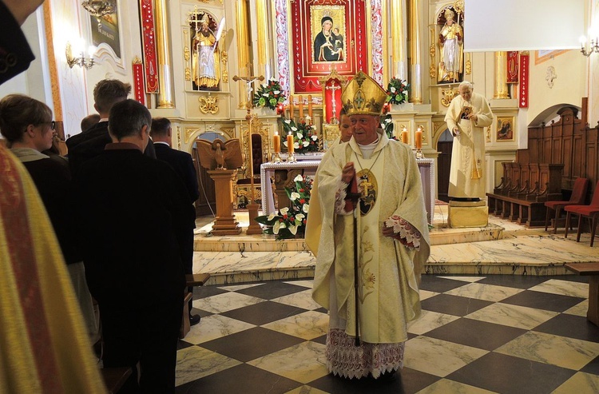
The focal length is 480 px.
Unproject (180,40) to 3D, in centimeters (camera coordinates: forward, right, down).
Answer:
(1108, -272, -359)

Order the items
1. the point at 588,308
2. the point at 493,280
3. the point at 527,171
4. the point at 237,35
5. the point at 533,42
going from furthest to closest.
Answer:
1. the point at 237,35
2. the point at 527,171
3. the point at 533,42
4. the point at 493,280
5. the point at 588,308

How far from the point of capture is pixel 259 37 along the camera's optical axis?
11039mm

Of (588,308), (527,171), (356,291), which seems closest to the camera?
(356,291)

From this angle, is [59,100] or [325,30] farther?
[325,30]

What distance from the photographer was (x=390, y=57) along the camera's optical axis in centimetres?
1141

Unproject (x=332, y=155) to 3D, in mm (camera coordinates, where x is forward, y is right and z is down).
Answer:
(3225, 221, -277)

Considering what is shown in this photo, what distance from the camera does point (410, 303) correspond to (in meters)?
3.06

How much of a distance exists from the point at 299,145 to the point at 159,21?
4338 mm

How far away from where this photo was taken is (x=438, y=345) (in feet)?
11.8

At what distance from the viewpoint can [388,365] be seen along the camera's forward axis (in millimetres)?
3010

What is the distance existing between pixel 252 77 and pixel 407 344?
219 inches

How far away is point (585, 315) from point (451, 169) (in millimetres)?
3854

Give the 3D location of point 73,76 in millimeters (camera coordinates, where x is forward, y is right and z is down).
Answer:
(6641, -3104, -1659)

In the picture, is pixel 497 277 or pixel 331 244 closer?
pixel 331 244

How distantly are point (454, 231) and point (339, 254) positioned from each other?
4.65 meters

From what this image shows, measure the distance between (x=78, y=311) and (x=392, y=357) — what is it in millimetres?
2565

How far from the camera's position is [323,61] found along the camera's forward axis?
11805 mm

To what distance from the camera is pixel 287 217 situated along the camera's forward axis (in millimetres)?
6863

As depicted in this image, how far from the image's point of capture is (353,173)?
116 inches

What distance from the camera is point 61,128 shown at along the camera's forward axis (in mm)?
5891

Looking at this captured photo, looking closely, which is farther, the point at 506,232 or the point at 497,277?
the point at 506,232

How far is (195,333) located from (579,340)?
302 centimetres
